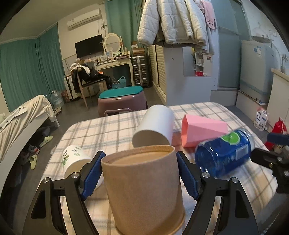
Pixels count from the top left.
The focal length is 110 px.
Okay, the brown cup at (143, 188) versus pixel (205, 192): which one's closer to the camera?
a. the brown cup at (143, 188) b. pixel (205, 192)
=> b.
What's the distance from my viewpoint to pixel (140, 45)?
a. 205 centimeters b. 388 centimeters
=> a.
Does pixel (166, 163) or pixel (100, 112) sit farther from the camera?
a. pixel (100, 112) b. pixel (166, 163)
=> a.
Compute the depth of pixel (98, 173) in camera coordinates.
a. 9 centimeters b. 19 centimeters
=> a.
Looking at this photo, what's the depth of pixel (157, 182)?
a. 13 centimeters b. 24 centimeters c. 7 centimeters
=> c.
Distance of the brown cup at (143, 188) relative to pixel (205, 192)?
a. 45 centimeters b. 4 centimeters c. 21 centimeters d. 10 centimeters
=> b.
